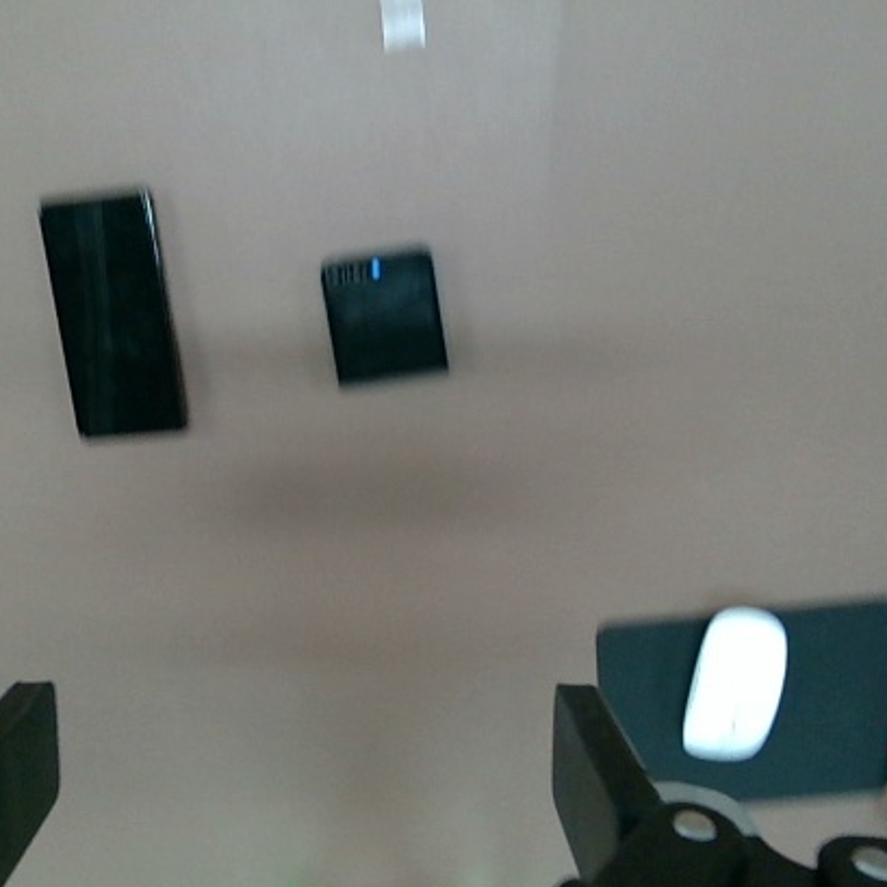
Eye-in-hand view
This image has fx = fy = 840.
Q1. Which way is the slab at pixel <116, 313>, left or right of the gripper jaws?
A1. For the slab at pixel <116, 313>, it's left.

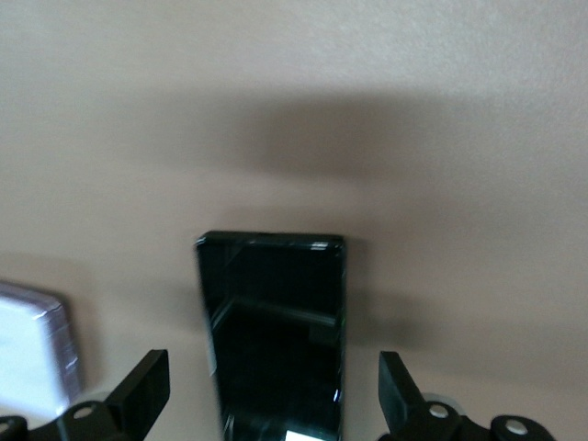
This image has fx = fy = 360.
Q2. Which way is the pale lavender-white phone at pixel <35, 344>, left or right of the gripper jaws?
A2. For the pale lavender-white phone at pixel <35, 344>, it's left.

